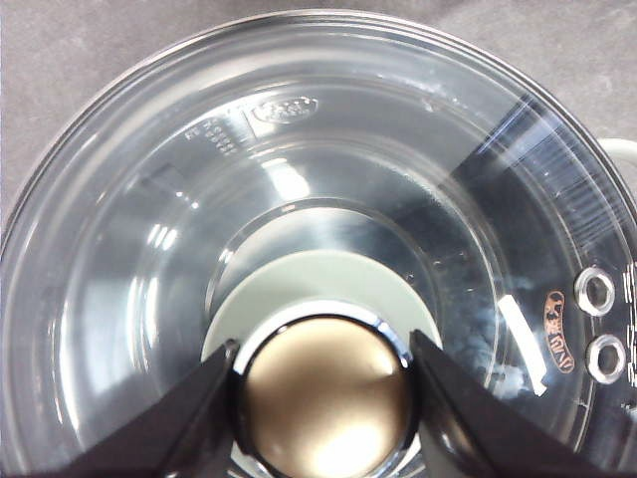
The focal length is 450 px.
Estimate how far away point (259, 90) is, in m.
0.170
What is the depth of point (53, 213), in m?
0.157
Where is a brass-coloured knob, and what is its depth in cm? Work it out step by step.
Pixel: (328, 397)
Endpoints: (244, 397), (409, 397)
Size in the image = 409 - 244 = 165 px
Real size: about 3.4 cm
Distance = focal length * real size / size in the image = 450 * 3.4 / 165 = 9.3 cm
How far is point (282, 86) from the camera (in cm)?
17.1
